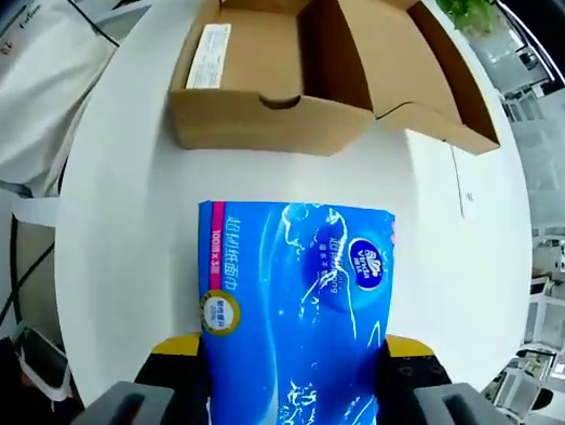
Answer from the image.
How far is the surface at 245,142 from where the picture was taken?
Answer: About 211 mm.
Measure the surface at 245,142 to the surface at 118,183, straight line.
Answer: About 139 mm.
Could you check which is nearer to the camera, the surface at 178,241 or the surface at 267,44?
Answer: The surface at 178,241.
Can you measure the surface at 178,241 to the surface at 267,44?
Answer: About 281 mm.
Which is nearer to us in this shot, the surface at 419,309 or the surface at 118,183?
Answer: The surface at 118,183.
